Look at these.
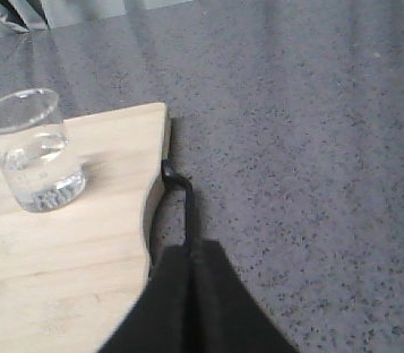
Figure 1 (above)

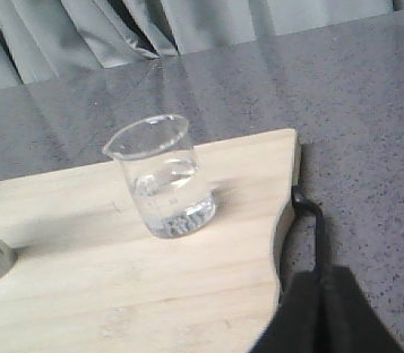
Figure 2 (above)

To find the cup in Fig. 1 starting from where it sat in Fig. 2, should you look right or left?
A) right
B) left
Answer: B
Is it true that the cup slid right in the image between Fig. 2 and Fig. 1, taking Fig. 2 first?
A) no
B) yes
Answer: A
